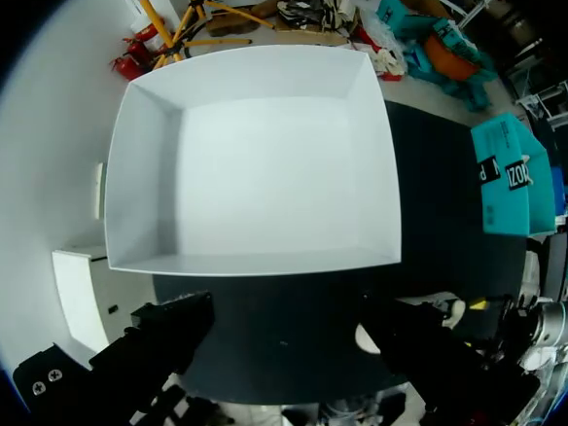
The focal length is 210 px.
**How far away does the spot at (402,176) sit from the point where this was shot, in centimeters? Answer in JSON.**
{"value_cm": 35}

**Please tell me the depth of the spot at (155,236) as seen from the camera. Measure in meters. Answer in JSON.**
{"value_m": 0.34}

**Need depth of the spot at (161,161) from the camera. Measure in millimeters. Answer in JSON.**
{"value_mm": 350}

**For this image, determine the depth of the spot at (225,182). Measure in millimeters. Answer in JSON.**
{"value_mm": 349}

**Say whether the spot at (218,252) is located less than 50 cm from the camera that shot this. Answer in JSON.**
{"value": true}

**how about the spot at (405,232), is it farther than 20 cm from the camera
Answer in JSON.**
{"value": true}

